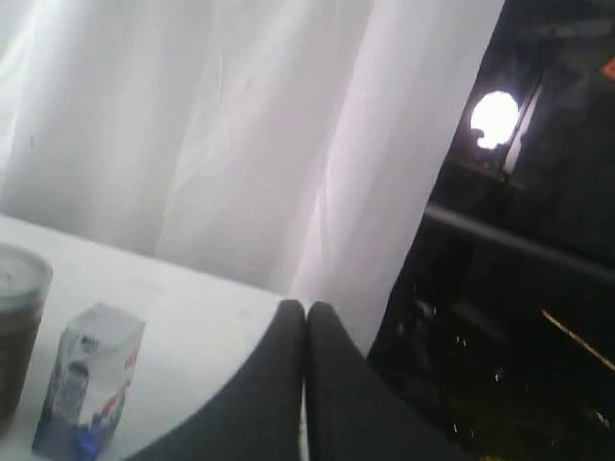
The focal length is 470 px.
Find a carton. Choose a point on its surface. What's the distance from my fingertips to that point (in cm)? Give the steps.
Where the fingertips would meet: at (304, 334), depth ≈ 12.0 cm
Carton: at (89, 379), depth ≈ 34.4 cm
Ahead = object depth − fingertip depth = 34.4 − 12.0 = 22.4 cm
Right of the fingertips ≈ -15.5 cm
Down from the fingertips ≈ 9.1 cm
Total distance = √(ahead² + right² + down²) = √(22.4² + (-15.5)² + 9.1²) = 28.7 cm
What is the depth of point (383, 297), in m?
0.831
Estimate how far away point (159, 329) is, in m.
0.578
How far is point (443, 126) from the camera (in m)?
0.767
